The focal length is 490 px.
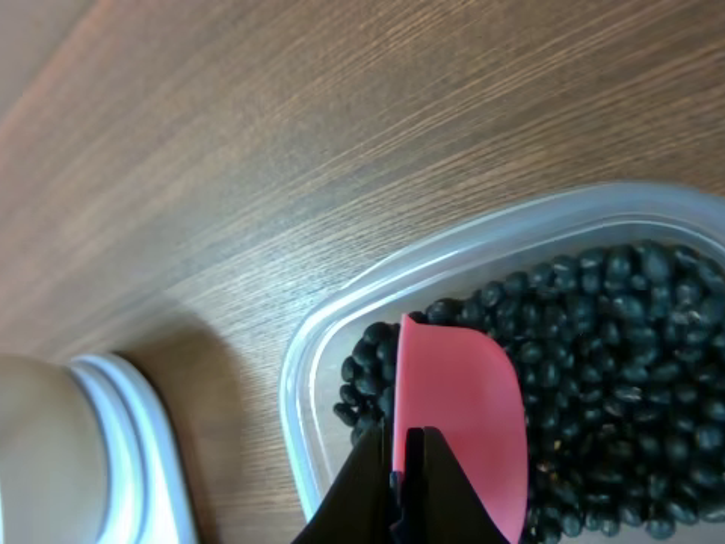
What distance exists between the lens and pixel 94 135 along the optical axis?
0.389 metres

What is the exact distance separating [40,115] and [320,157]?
0.316 metres

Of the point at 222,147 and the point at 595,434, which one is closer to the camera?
the point at 595,434

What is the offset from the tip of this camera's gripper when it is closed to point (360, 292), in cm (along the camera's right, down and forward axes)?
(-0.8, -2.8, 6.8)

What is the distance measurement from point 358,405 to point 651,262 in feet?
0.344

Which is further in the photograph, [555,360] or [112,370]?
[112,370]

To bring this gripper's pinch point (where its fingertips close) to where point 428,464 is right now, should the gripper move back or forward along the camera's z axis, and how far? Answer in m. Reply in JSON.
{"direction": "back", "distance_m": 0.020}

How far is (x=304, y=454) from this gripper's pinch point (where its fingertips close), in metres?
0.091

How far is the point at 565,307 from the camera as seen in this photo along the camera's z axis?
0.157m

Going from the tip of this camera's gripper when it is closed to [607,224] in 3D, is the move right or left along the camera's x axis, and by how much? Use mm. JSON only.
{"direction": "right", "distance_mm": 56}

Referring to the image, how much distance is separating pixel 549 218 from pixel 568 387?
71mm

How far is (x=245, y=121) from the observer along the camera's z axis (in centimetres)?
29.4

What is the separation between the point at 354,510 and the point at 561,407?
0.419 ft

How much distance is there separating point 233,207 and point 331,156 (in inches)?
3.08

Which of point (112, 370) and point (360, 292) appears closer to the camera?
point (360, 292)

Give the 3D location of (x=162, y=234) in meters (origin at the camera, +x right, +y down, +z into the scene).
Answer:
(-0.134, -0.025, 0.342)

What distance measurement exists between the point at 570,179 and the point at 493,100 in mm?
48

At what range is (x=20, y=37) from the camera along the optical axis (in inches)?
17.68

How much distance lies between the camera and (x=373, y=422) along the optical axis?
0.558 feet

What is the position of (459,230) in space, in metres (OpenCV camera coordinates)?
(0.029, -0.012, 0.142)

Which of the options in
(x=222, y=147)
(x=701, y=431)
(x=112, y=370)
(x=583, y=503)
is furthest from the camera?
(x=112, y=370)

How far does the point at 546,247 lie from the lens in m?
0.147

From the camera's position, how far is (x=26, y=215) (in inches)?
18.03

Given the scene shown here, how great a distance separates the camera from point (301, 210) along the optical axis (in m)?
0.270

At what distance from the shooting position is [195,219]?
0.322m

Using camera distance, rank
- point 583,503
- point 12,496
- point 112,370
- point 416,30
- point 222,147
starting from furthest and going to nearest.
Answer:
point 112,370 > point 222,147 > point 12,496 > point 416,30 > point 583,503

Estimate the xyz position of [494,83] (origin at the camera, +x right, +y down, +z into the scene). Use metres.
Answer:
(0.057, -0.081, 0.205)
